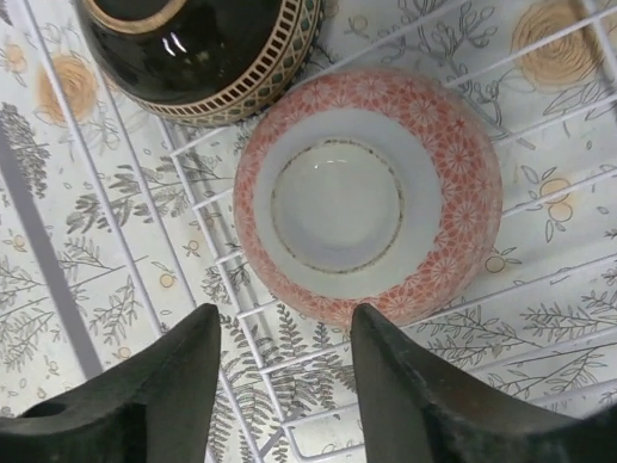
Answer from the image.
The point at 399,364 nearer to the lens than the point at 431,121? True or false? True.
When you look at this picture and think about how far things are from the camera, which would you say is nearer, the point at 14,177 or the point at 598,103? The point at 598,103.
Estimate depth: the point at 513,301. 24.8 centimeters.
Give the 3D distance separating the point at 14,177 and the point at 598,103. 31.7 centimeters.
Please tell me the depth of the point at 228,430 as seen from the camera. 29.4 centimeters.
